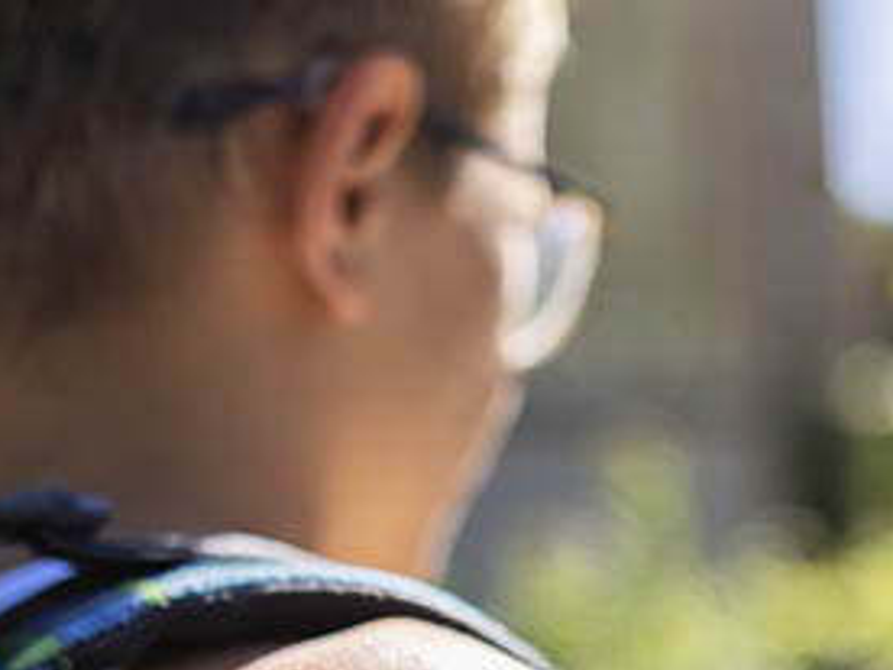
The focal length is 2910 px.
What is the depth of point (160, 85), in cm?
69.1
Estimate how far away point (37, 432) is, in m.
0.727
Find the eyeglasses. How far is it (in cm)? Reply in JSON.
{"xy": [525, 257], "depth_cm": 77.3}
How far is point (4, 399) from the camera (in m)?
0.736
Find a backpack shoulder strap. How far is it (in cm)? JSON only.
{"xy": [276, 613], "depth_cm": 59.5}
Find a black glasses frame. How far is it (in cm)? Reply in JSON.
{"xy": [318, 89], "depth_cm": 69.3}
